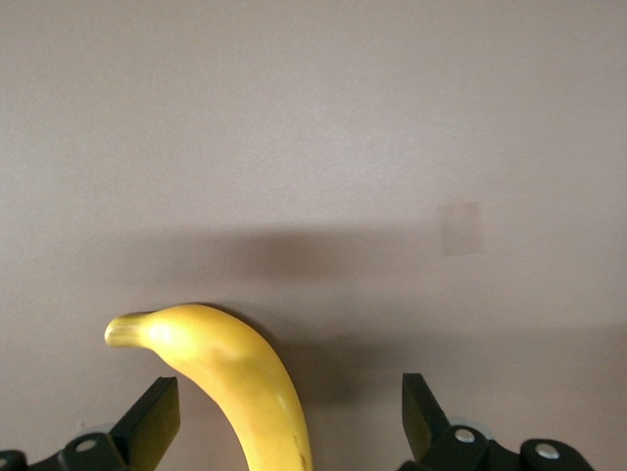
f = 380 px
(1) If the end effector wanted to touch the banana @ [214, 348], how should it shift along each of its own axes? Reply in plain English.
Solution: The move is 4.2 cm to the left, 0.5 cm up and 2.8 cm forward.
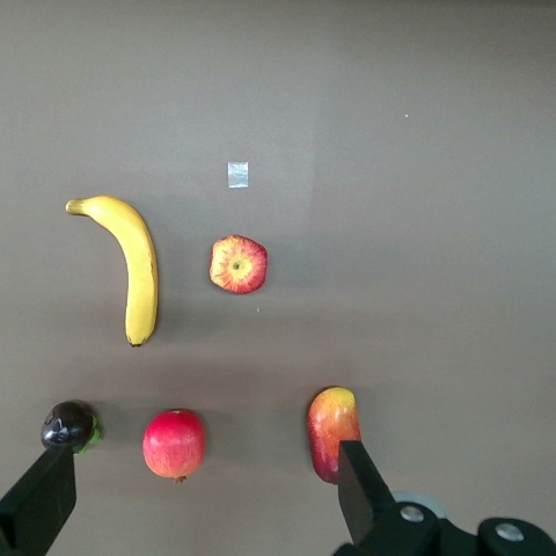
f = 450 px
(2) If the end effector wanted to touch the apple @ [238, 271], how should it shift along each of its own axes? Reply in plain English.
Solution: The move is 1.0 cm to the right, 4.5 cm up and 34.1 cm forward.
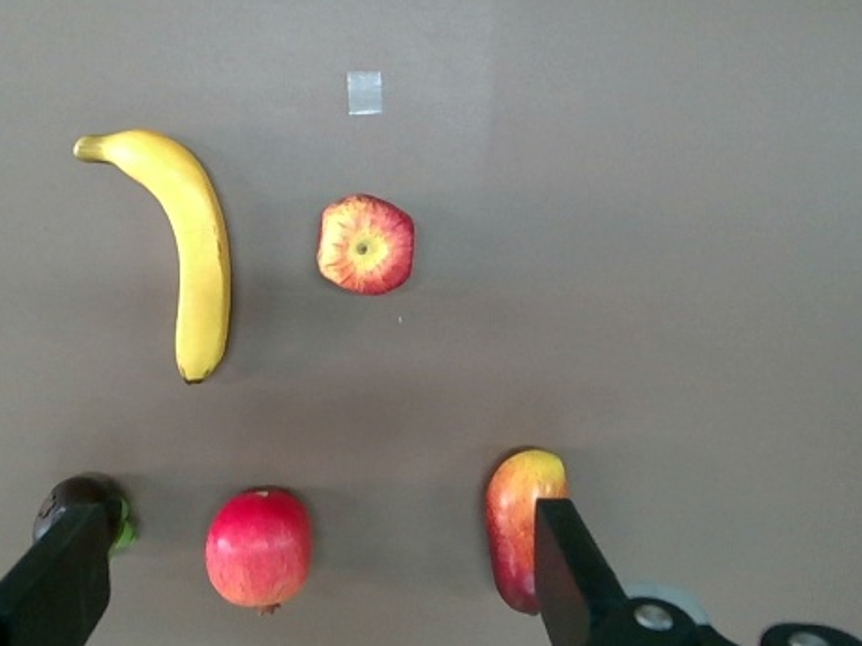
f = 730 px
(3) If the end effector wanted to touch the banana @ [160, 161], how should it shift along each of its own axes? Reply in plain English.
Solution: The move is 13.4 cm to the left, 8.9 cm up and 34.0 cm forward.
